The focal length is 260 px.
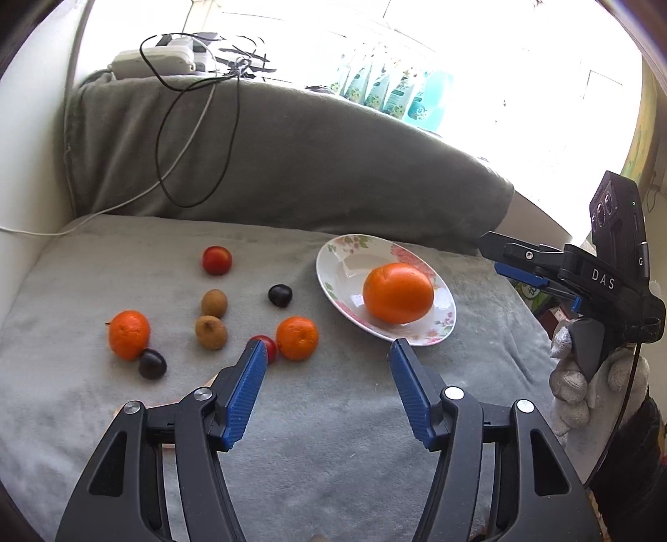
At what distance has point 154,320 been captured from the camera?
192 mm

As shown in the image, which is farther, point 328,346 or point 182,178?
point 182,178

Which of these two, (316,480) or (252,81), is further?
(252,81)

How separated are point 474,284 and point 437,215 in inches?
5.70

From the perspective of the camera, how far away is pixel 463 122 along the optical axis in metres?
1.081

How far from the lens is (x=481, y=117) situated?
3.472ft

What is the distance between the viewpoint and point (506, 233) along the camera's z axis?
55.2 cm

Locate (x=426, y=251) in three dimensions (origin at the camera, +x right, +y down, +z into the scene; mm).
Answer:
(180, -47, 442)

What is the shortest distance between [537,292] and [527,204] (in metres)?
0.335

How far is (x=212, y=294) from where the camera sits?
216 mm

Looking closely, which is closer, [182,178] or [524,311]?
[182,178]

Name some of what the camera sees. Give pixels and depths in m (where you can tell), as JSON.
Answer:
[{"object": "dark fruit", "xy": [152, 364], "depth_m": 0.152}, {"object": "red cherry tomato", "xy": [269, 346]}, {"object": "soft grey blanket", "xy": [334, 417], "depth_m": 0.181}, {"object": "small mandarin", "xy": [297, 338], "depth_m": 0.201}]

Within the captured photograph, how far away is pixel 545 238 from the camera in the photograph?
61.3 cm

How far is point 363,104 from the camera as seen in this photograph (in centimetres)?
62.1

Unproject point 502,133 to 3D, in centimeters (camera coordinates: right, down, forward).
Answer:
(107.4, -88.8, 112.2)

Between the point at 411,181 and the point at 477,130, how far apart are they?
1.245 m

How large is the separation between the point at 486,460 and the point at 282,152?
42.8 centimetres

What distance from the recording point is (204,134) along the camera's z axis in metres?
0.256
